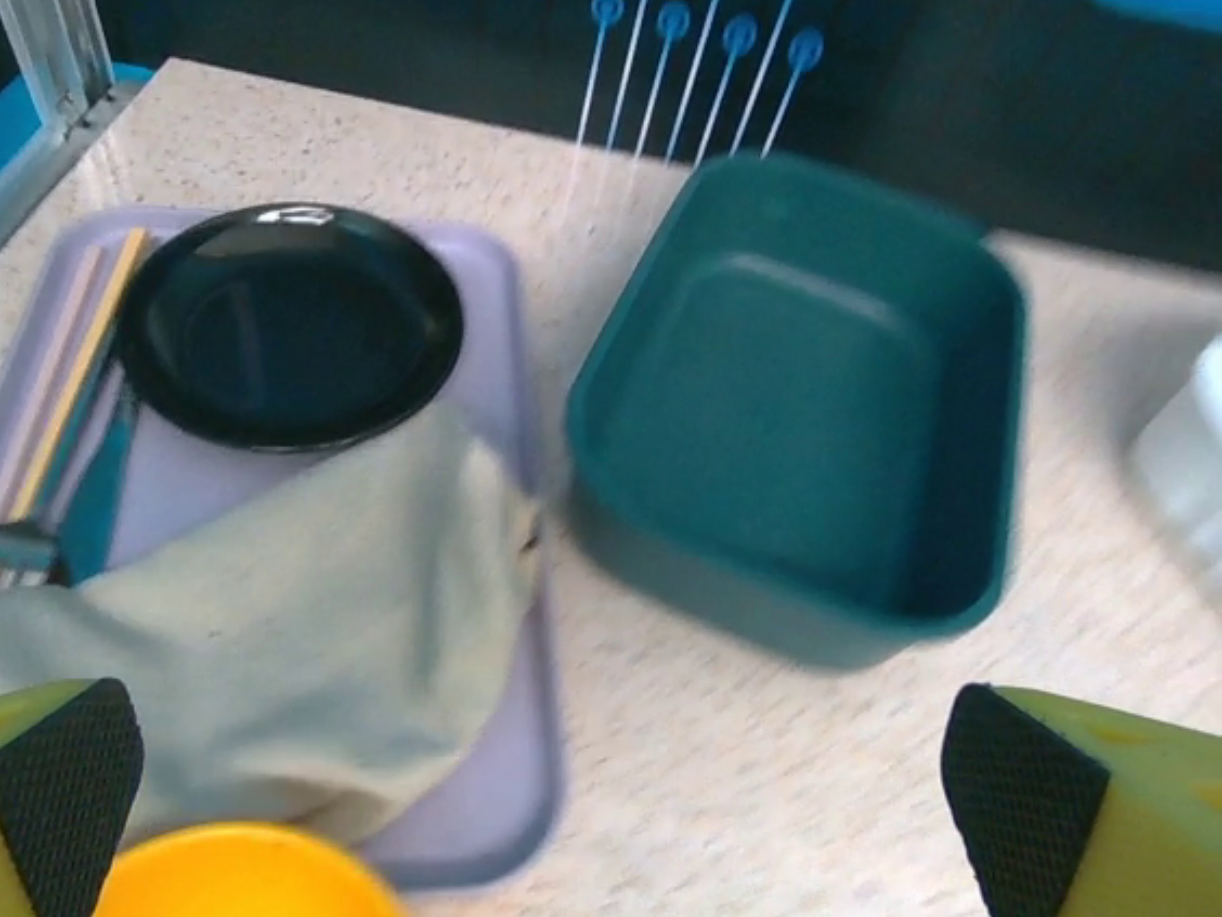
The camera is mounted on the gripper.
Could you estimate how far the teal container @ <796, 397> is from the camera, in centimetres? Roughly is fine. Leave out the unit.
41
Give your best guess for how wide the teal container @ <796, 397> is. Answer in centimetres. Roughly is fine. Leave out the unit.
16
